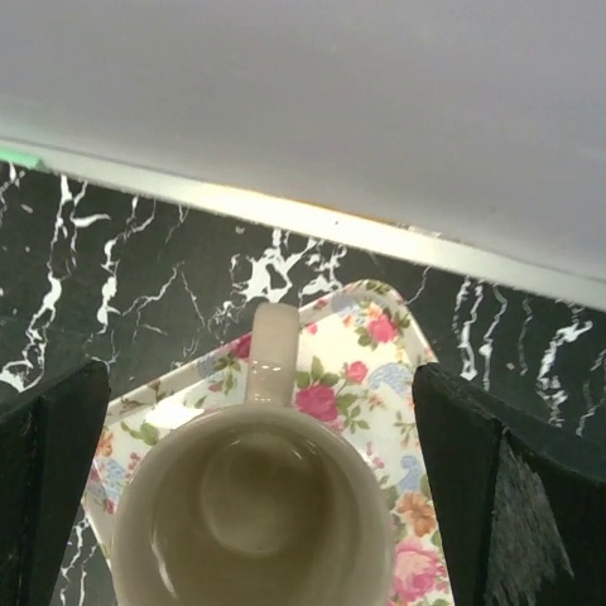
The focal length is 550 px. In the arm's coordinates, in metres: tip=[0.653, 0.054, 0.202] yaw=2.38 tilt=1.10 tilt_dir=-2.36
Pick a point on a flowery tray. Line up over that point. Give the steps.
Flowery tray: at (365, 347)
Going straight down, the gripper lands at: (257, 390)
Gap right in the image: about 0.065 m
Gap up in the image: about 0.035 m
Image right, in the arm's axes = (cos(yaw), sin(yaw)) = (cos(2.38), sin(2.38)) = (-0.724, 0.690)
Image up, in the arm's axes = (-sin(yaw), cos(yaw)) = (-0.690, -0.724)
Move = gap right * image right + gap up * image up = 0.065 * (-0.724, 0.690) + 0.035 * (-0.690, -0.724) = (-0.071, 0.020) m
Target = tip + move = (0.653, 0.054) + (-0.071, 0.020) = (0.582, 0.074) m
Distance to move = sqrt((-0.071)^2 + 0.020^2) = 0.074 m
Lined up already (within 0.02 m)? 0.074 >= 0.02, so no
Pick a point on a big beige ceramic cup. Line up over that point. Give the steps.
Big beige ceramic cup: at (253, 518)
Going straight down, the gripper lands at: (257, 390)
Gap right in the image: about -0.003 m
Gap up in the image: about -0.062 m
Image right, in the arm's axes = (cos(yaw), sin(yaw)) = (cos(2.38), sin(2.38)) = (-0.724, 0.690)
Image up, in the arm's axes = (-sin(yaw), cos(yaw)) = (-0.690, -0.724)
Move = gap right * image right + gap up * image up = -0.003 * (-0.724, 0.690) + (-0.062) * (-0.690, -0.724) = (0.045, 0.043) m
Target = tip + move = (0.653, 0.054) + (0.045, 0.043) = (0.698, 0.097) m
Distance to move = sqrt(0.045^2 + 0.043^2) = 0.062 m
Lined up already (within 0.02 m)? 0.062 >= 0.02, so no
